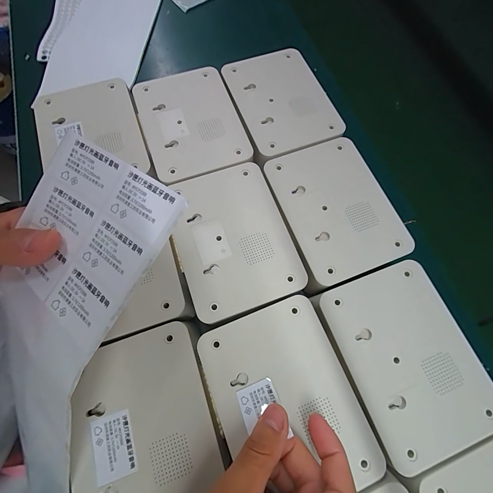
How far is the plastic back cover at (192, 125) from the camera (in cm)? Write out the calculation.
Opposite edges: (175, 74), (204, 174)
Real size ≈ 11.4 cm
Size in the image = √((204 − 175)² + (174 − 74)²) = 104 px
Focal length ≈ 250 px
Distance from the camera = focal length × real size / size in the image = 250 × 11.4 / 104 = 27.4 cm
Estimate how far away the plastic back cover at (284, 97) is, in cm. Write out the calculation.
Opposite edges: (262, 55), (306, 147)
Real size ≈ 11.6 cm
Size in the image = √((306 − 262)² + (147 − 55)²) = 102 px
Distance from the camera = focal length × real size / size in the image = 250 × 11.6 / 102 = 28.4 cm
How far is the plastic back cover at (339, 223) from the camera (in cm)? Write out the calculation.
Opposite edges: (313, 145), (363, 273)
Real size ≈ 13.4 cm
Size in the image = √((363 − 313)² + (273 − 145)²) = 137 px
Distance from the camera = focal length × real size / size in the image = 250 × 13.4 / 137 = 24.5 cm
